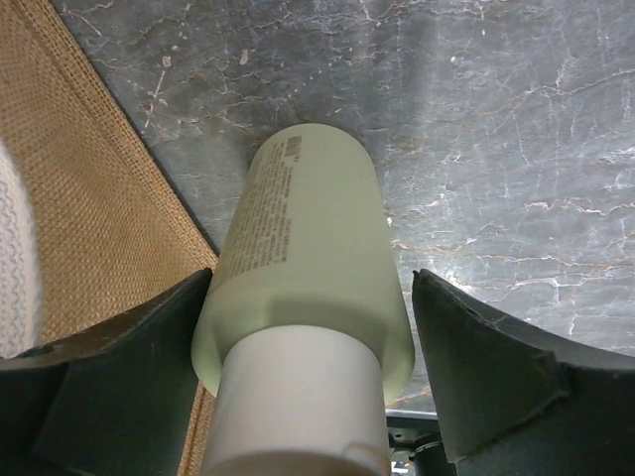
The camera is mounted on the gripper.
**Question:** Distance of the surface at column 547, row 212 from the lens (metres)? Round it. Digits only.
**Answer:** 0.23

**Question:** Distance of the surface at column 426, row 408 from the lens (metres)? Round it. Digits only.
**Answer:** 0.36

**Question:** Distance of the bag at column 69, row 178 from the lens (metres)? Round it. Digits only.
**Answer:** 0.16

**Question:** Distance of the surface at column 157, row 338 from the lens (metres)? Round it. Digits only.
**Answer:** 0.10

